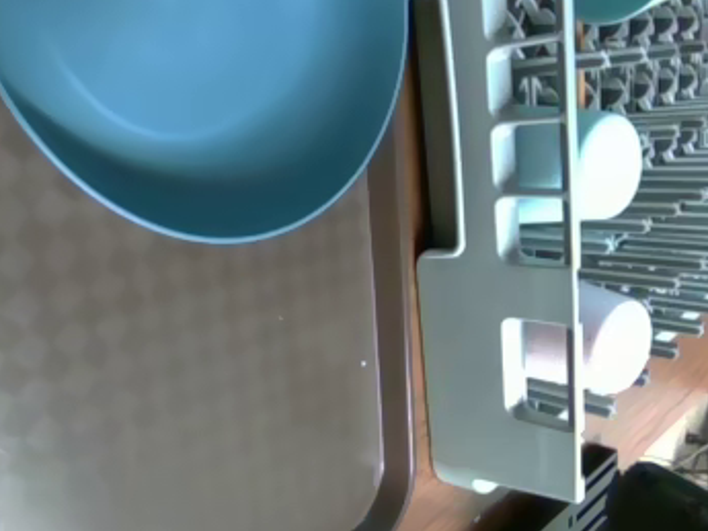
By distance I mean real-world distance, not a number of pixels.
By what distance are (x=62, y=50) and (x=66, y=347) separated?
11.7cm

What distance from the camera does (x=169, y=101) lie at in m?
0.283

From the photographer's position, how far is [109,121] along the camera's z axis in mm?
264

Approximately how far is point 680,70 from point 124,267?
59.0 cm

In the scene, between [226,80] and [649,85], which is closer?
[226,80]

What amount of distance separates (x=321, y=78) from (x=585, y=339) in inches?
8.24

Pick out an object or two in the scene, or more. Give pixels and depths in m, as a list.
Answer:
- brown tray (107, 431): 0.276 m
- rack (495, 308): 0.395 m

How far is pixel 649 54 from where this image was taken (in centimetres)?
60.7

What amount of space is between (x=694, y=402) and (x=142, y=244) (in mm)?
780

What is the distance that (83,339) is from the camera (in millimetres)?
264

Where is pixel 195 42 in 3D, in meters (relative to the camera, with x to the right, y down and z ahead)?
(-0.070, -0.099, 0.289)

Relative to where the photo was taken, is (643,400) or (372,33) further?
(643,400)

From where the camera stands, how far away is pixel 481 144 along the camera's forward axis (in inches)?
14.74

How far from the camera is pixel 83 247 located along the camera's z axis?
0.260m

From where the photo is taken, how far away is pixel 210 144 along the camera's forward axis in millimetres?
298

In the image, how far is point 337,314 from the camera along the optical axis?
14.68 inches

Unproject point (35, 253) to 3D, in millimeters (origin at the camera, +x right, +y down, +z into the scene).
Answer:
(-123, -5, 246)

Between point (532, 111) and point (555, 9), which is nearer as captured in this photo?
point (555, 9)
